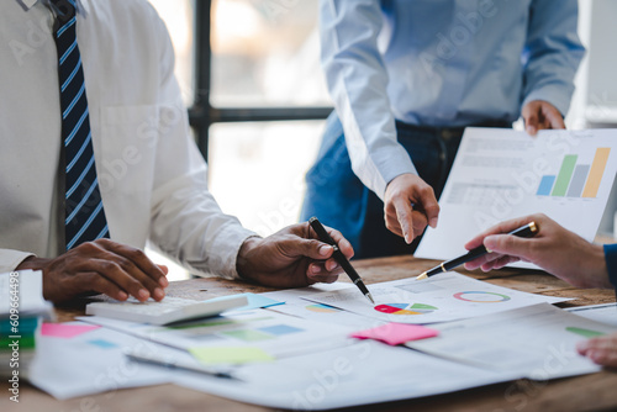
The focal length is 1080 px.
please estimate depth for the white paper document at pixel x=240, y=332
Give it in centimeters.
I'd say 104.2 cm.

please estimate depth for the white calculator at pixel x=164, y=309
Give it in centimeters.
I'd say 110.1 cm.

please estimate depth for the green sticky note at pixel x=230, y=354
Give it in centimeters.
I'd say 97.3 cm.

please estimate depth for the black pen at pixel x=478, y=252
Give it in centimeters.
I'd say 125.3 cm.

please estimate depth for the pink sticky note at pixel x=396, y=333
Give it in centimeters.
I'd say 104.7 cm.

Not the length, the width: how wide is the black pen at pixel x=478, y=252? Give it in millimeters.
Somewhere near 10 mm.

